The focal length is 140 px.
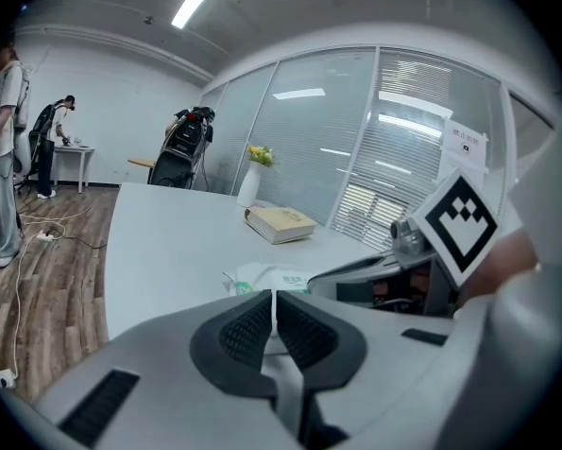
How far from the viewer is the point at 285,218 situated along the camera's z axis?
468 millimetres

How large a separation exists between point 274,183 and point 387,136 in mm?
921

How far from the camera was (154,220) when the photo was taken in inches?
10.46

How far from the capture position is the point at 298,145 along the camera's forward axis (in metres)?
1.065

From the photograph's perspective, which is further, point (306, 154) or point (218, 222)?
point (306, 154)

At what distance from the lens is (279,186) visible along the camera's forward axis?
118.1 cm

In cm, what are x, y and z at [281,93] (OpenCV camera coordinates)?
(2.7, -134.2, 113.6)

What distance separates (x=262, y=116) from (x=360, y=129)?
1017 mm

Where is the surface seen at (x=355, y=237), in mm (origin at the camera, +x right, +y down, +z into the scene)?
(479, 83, 865)

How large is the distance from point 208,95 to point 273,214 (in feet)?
11.311

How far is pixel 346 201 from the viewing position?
89.1 cm

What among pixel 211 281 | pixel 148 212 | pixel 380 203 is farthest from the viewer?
pixel 380 203

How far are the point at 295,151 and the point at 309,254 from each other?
96.9 centimetres

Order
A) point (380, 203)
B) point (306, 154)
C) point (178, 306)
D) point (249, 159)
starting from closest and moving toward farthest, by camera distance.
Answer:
1. point (178, 306)
2. point (249, 159)
3. point (380, 203)
4. point (306, 154)

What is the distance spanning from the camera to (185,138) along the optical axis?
1.002 meters

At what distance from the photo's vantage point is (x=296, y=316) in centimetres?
8.2

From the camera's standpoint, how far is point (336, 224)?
0.930 m

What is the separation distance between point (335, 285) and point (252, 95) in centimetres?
211.9

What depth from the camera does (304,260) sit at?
14.31 inches

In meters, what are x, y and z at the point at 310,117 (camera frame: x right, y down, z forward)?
(0.250, -0.879, 0.996)

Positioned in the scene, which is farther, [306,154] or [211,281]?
[306,154]

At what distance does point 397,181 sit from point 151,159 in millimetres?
3949

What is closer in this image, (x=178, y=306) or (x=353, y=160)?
(x=178, y=306)
